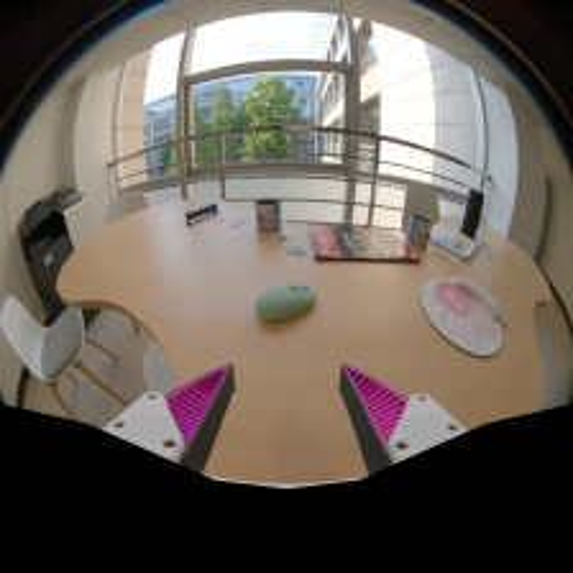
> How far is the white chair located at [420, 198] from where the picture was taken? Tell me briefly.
That's 51.4 inches.
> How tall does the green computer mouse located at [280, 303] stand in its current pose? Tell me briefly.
I'd say 1.2 inches.
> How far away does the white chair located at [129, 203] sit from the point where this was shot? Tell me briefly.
Maybe 46.2 inches.
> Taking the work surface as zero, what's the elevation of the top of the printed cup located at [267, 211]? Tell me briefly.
Its top is 3.3 inches up.
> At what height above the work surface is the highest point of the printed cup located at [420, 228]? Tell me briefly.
Its top is 3.2 inches up.
